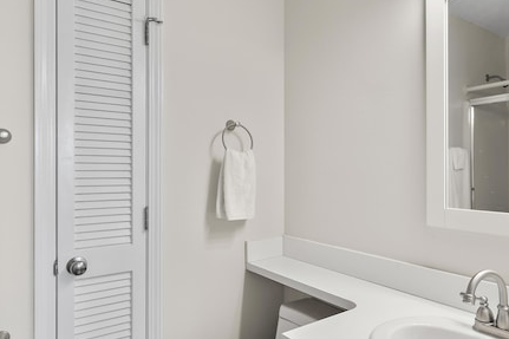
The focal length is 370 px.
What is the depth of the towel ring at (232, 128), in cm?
179.9
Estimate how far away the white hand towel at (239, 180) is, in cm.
173.5
